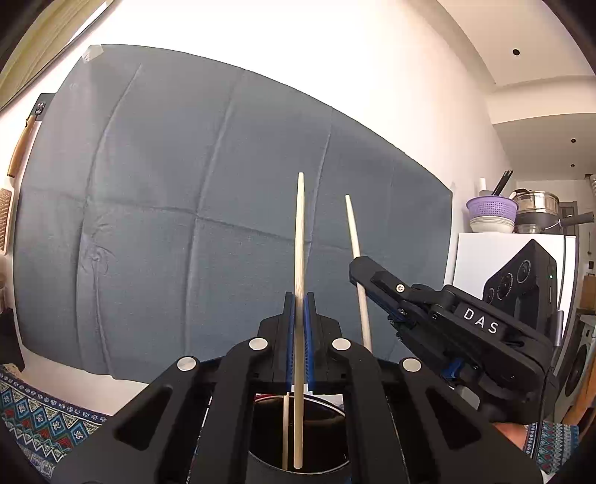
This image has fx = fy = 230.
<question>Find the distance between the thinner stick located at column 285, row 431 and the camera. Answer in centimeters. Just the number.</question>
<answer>15.7</answer>
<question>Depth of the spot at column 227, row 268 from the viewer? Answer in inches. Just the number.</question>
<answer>13.9</answer>
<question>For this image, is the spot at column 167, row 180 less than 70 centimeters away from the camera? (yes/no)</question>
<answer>Yes.</answer>
